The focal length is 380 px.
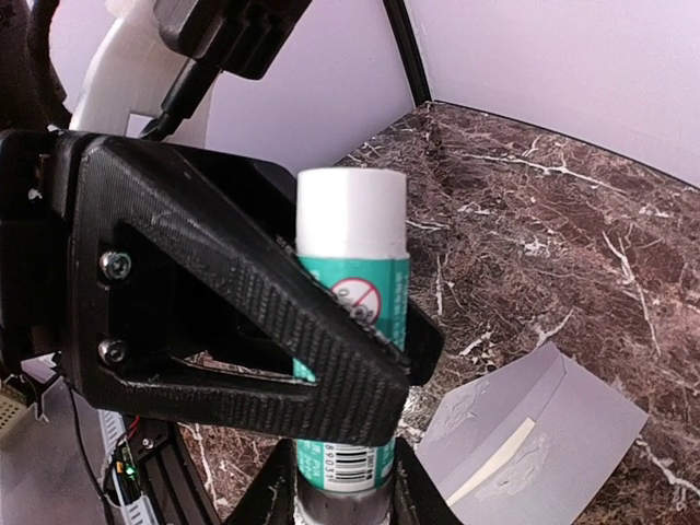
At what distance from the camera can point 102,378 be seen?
73 mm

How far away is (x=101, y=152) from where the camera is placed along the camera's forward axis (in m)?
0.062

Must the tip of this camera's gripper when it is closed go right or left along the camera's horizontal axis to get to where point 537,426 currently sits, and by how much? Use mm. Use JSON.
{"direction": "right", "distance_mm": 173}

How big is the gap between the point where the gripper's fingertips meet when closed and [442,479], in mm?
243

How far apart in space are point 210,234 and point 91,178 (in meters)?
0.030

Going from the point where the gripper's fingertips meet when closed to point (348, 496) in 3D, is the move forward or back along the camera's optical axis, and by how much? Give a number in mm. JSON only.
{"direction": "back", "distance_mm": 23}

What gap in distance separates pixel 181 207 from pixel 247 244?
1.4 cm

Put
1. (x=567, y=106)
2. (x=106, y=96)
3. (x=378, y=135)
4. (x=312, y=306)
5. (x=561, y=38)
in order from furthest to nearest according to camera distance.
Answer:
(x=378, y=135), (x=567, y=106), (x=561, y=38), (x=106, y=96), (x=312, y=306)

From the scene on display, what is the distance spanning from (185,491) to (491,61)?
788 millimetres

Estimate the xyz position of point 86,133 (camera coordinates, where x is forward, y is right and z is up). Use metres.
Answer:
(0.065, -0.055, 0.028)

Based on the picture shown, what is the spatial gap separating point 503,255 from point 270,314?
405 millimetres

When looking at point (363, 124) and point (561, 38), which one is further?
point (363, 124)

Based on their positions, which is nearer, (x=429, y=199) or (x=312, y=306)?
(x=312, y=306)

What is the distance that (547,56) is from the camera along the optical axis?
46.8cm

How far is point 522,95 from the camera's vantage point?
0.561 meters

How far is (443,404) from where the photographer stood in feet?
0.981

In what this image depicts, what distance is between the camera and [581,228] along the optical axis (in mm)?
392

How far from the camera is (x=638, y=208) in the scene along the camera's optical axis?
37.4cm

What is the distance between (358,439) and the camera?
0.199 feet

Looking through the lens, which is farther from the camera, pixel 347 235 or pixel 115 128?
pixel 115 128

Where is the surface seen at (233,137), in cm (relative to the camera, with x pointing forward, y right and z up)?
(57.5, -17.4, 20.6)

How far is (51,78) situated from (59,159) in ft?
0.214

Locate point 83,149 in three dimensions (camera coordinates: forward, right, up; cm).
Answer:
(6.5, -5.5, 2.4)

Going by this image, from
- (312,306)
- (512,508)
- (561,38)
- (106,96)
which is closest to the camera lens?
(312,306)

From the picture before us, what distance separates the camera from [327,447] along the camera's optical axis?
6.9cm

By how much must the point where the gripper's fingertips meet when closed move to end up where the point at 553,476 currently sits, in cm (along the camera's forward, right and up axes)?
(14.9, 17.8, -12.5)

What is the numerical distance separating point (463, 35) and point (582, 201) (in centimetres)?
38.2
